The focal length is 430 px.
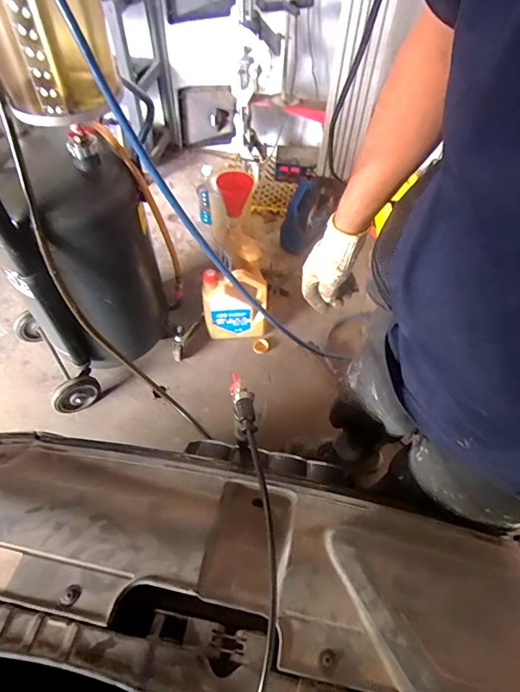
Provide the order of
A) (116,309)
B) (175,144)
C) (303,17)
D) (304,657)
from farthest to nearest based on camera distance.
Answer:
(175,144) > (303,17) > (116,309) > (304,657)

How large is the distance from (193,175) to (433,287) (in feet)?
6.928

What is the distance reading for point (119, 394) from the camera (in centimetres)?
140.9

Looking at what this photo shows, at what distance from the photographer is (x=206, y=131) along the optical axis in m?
1.864

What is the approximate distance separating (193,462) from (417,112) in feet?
1.678

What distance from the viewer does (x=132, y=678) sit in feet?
1.387

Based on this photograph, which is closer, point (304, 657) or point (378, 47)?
point (304, 657)

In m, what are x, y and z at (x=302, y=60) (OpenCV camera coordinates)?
(0.174, -1.172, 1.761)

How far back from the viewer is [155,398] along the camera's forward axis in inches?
55.02

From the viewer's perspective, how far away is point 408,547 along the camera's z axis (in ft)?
1.720

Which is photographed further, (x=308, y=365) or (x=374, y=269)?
(x=308, y=365)

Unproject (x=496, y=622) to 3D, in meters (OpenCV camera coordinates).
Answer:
(0.255, 0.299, 0.463)

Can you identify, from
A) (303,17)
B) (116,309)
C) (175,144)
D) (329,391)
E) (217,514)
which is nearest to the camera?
(217,514)

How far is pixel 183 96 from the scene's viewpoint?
1.859 m

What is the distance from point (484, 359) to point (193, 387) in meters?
1.178

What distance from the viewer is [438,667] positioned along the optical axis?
42.4 centimetres

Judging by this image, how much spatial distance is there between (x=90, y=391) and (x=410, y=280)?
119.6 centimetres

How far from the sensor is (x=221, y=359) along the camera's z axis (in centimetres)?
147.2

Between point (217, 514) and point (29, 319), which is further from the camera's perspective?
point (29, 319)

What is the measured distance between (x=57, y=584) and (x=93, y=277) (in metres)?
0.757

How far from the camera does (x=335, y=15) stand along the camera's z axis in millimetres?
1778

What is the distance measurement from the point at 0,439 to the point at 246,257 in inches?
38.79

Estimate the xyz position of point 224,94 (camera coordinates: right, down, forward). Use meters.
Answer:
(-0.150, -1.071, 1.824)
